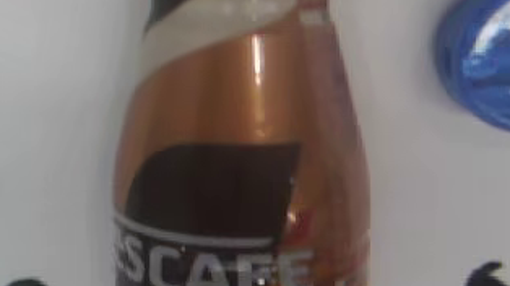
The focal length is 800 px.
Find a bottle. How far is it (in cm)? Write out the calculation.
Pixel: (241, 190)
Edge pixels: (119, 150), (363, 150)
Size in pixels = 363 − 119 = 244 px
Real size ≈ 5.1 cm
Distance from the camera = focal length × real size ÷ size in pixels = 800 × 5.1 ÷ 244 = 16.7 cm
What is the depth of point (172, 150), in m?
0.156
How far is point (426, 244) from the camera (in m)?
0.214
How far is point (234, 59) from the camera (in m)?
0.153
